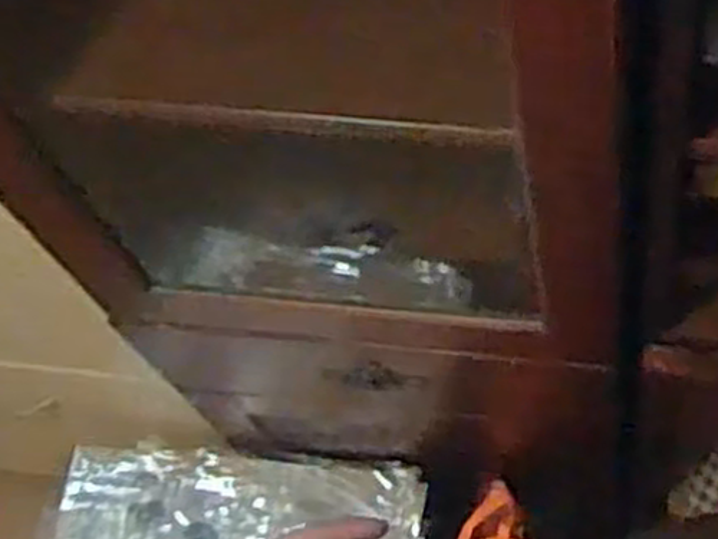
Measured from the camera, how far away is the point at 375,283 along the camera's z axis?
141.4cm

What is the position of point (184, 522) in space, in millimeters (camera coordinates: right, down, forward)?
(-195, 298, 1329)

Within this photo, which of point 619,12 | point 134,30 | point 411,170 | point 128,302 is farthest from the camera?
point 411,170

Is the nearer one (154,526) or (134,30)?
(134,30)

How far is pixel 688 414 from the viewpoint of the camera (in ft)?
4.619

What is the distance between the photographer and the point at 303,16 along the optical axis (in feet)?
3.529

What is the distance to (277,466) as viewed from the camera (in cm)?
134.9

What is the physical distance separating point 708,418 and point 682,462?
0.070 metres

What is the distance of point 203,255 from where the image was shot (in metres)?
1.486

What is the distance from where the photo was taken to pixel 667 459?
4.650 ft

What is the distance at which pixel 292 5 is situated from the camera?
1.062 metres

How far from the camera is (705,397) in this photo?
1408mm

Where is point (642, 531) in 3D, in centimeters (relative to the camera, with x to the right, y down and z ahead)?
(39.5, 36.7, 144.3)

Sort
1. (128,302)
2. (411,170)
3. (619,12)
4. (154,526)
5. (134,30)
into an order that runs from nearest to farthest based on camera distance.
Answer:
(619,12) < (134,30) < (128,302) < (154,526) < (411,170)

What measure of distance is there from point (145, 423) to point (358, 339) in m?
0.352

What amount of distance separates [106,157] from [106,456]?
58.9 centimetres

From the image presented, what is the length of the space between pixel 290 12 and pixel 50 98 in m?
0.267

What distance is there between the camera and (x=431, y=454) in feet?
4.168

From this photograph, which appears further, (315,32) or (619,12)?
(315,32)

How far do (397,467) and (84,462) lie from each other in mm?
400

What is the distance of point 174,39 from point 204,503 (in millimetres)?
599

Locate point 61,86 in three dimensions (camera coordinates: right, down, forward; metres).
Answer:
(-0.223, -0.142, 0.898)

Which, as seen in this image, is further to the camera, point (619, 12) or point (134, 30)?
point (134, 30)
